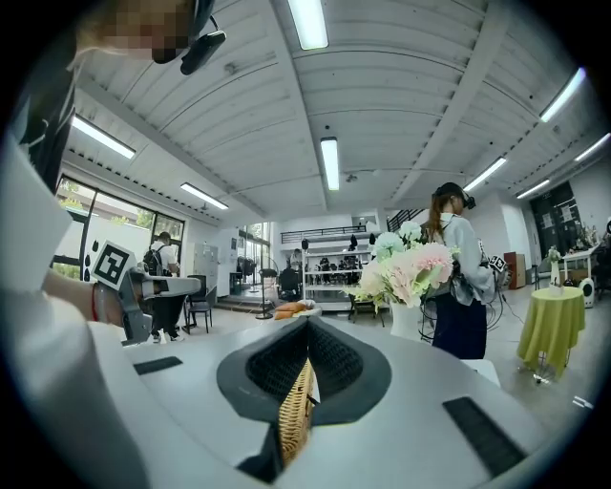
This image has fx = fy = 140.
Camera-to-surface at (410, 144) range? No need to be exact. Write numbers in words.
One hundred seventy-eight centimetres

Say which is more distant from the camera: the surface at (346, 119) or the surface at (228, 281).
The surface at (228, 281)

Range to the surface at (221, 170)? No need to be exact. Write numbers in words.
Two hundred twenty-eight centimetres

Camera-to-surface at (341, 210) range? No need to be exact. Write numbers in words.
Three hundred ninety-one centimetres

